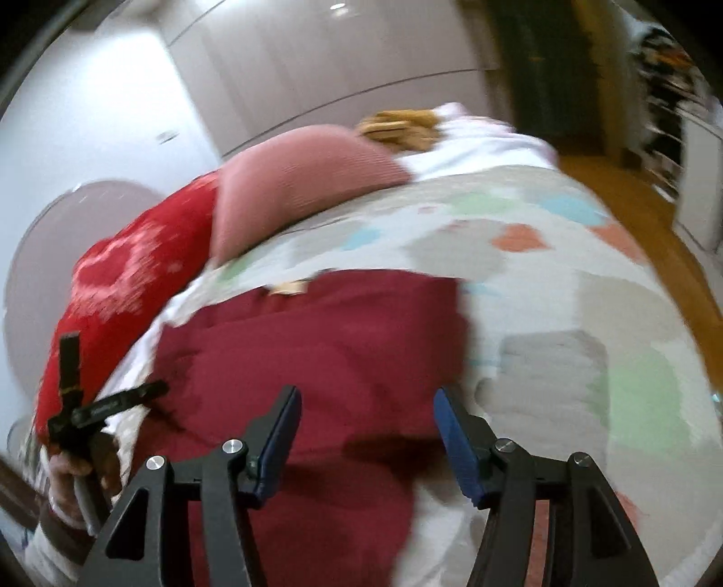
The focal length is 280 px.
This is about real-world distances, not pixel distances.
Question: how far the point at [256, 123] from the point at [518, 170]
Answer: I get 207.4 centimetres.

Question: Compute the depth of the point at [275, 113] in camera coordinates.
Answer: Close to 156.2 centimetres.

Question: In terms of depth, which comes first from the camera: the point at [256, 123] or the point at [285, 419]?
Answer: The closer one is the point at [285, 419].

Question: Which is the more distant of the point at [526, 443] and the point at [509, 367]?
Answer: The point at [509, 367], I'd say.

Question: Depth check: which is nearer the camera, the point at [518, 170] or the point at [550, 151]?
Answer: the point at [518, 170]

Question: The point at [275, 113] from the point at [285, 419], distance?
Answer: 222.5 centimetres or so.

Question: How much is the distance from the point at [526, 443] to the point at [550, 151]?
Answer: Roughly 68.4 centimetres.

